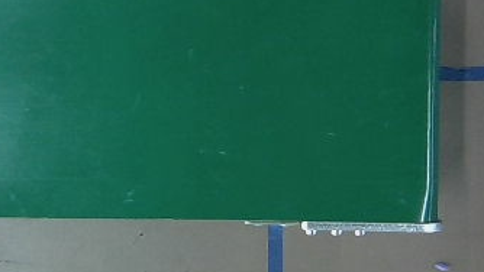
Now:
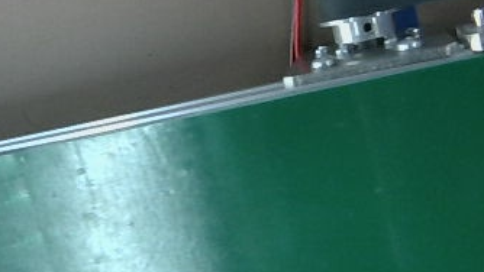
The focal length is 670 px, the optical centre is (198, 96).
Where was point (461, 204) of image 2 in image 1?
[285, 38]
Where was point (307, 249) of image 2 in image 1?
[206, 50]
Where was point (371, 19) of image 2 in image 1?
out of view
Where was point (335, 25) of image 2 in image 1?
out of view
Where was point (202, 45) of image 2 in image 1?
out of view
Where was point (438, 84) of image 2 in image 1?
out of view
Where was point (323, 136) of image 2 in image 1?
out of view
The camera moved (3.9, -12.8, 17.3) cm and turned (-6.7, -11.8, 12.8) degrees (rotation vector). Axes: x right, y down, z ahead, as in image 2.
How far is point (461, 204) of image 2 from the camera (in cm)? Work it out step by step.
Match in image 1: (285, 38)
Lens distortion: small
Without the rotation = (285, 38) rotated by (6.7, 11.8, -12.8) degrees = (408, -82)
Shift in y = -82 - 204 = -286 px
Pixels from centre = -82 - 96 = -178 px
Depth = (focal length · move down - pixels from centre · move ahead) / shift = (670 · (-12.8) - (-178) · 17.3) / (-286) = (-8576 - (-3079.4)) / (-286) = -5496.6 / (-286) = 19.2 cm
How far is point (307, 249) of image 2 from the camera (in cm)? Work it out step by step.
Match in image 1: (206, 50)
Lens distortion: small
Without the rotation = (206, 50) rotated by (6.7, 11.8, -12.8) degrees = (327, -48)
Shift in y = -48 - 249 = -297 px
Pixels from centre = -48 - 96 = -144 px
Depth = (focal length · move down - pixels from centre · move ahead) / shift = (670 · (-12.8) - (-144) · 17.3) / (-297) = (-8576 - (-2491.2)) / (-297) = -6084.8 / (-297) = 20.5 cm
